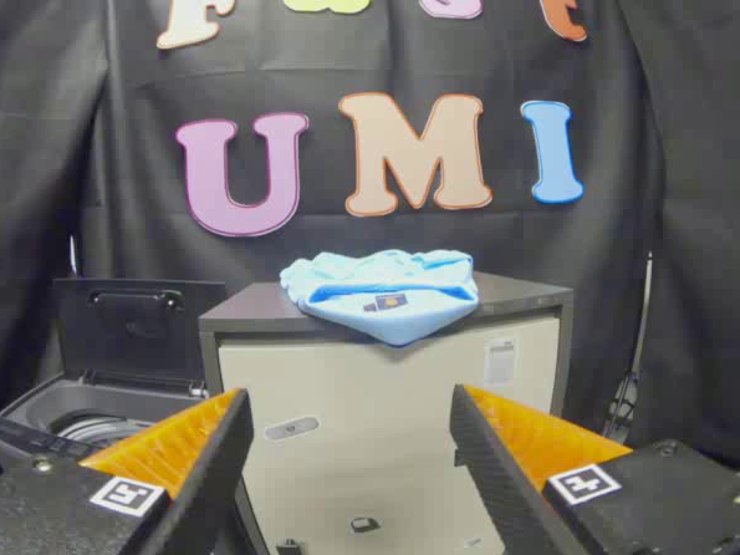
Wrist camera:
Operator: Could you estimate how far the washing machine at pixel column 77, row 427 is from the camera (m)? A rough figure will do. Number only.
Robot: 0.50
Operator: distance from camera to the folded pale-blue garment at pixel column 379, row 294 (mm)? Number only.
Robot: 375
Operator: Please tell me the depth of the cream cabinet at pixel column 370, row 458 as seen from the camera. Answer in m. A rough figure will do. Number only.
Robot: 0.39
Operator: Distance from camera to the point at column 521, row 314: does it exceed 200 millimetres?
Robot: Yes
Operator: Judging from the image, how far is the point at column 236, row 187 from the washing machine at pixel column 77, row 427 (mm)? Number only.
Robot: 633
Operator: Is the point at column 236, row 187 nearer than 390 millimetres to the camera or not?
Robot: No
